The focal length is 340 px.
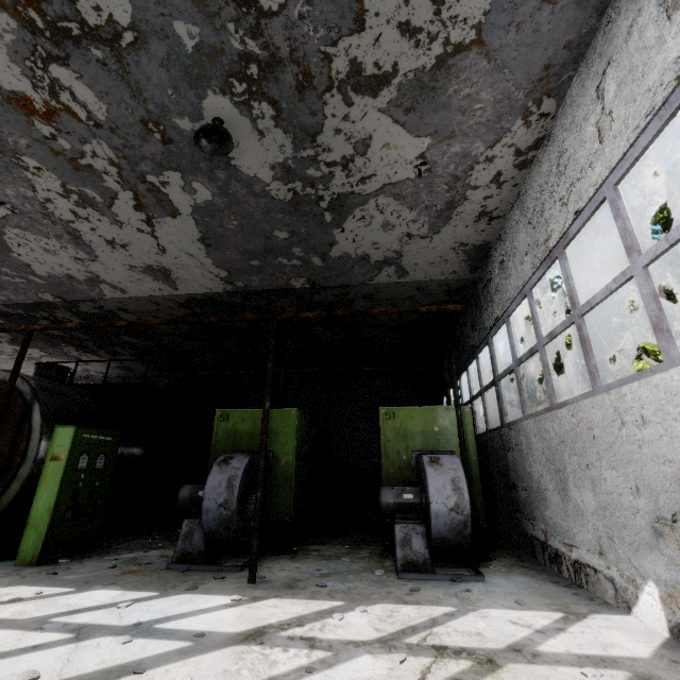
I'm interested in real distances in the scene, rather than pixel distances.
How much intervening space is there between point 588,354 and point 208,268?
8.90 metres

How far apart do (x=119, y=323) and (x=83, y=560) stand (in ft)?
15.1

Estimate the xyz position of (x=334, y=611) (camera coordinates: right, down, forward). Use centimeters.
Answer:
(-7, 336, 420)

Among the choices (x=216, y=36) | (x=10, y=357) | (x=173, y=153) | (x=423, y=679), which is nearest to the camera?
(x=423, y=679)

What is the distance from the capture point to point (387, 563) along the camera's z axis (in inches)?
251

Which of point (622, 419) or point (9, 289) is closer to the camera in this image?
point (622, 419)

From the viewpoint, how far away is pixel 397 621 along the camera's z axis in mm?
3945

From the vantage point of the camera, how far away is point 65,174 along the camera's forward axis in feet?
21.5

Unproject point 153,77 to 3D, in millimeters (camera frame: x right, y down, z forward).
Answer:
(-2689, -3792, 4902)

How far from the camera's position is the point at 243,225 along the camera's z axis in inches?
310

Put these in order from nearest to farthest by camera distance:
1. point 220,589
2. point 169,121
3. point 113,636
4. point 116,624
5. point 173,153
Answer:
1. point 113,636
2. point 116,624
3. point 220,589
4. point 169,121
5. point 173,153

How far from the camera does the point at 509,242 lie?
24.5ft

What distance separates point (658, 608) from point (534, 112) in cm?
673

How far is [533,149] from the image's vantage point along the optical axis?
5965 millimetres

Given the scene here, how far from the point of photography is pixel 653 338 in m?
9.29

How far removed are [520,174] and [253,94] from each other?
4.96 metres

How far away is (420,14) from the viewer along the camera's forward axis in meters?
4.21

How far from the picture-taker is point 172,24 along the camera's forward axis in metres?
4.32

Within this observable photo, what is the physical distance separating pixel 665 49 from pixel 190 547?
9.39 m

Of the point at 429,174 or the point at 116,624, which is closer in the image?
the point at 116,624

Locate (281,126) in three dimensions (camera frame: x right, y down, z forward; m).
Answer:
(-0.97, -3.51, 5.61)

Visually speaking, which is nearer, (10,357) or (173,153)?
(173,153)

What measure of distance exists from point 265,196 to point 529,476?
786 centimetres
